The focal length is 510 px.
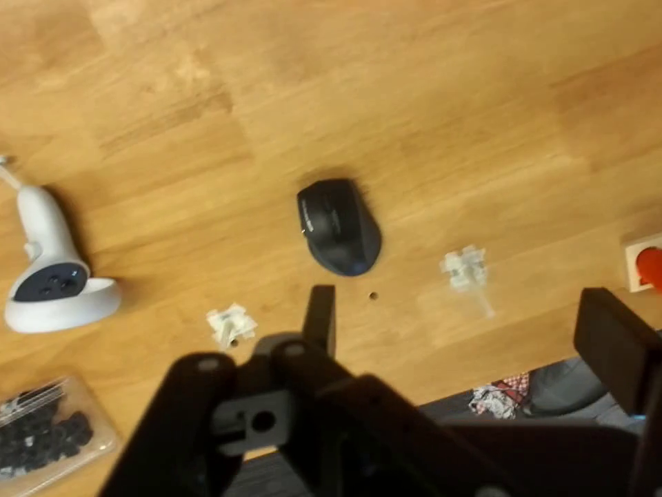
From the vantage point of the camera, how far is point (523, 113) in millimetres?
459

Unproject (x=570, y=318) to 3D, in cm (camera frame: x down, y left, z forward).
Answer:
(7.5, -25.7, 52.8)

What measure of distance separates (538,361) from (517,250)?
0.448 feet

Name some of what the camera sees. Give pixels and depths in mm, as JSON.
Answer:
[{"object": "mouse", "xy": [339, 228], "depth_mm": 465}, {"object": "parts tray", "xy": [101, 433], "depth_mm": 584}]

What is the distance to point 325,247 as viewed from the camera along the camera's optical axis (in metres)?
0.472

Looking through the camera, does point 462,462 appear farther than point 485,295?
No

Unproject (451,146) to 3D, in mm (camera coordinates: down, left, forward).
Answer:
(-96, -113, 471)

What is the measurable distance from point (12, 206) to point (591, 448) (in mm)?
550

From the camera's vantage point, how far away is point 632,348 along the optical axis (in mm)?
126

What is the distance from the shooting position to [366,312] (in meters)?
0.533

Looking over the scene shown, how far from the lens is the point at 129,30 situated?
0.447 m

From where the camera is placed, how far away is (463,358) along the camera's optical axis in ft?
1.801

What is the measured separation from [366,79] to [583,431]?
407 mm

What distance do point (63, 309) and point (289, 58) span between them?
0.291m

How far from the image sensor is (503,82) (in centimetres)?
45.0

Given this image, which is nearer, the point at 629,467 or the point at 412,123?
the point at 629,467

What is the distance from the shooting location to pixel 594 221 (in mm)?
491

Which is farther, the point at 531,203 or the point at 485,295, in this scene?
the point at 485,295
